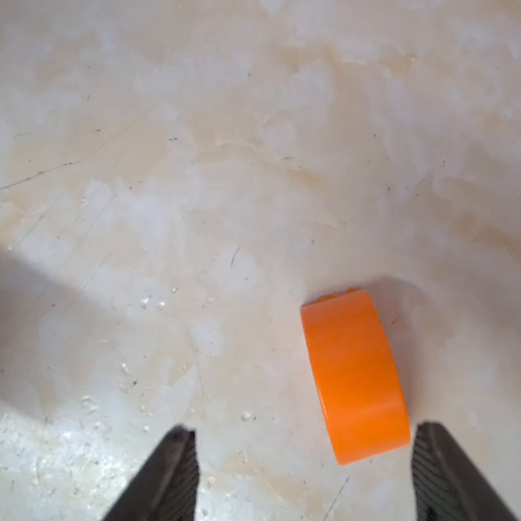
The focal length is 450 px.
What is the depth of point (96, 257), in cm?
22.1
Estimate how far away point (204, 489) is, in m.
0.207
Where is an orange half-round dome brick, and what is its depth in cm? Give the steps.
Position in the image: (356, 376)
Edge pixels: (316, 385), (396, 364)
Apparent size = √((396 - 316)² + (385 - 364)²) = 83 px
Actual size ≈ 3.2 cm
Depth = focal length × actual size / apparent size = 450 × 3.2 / 83 = 17.3 cm
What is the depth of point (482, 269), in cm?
22.0
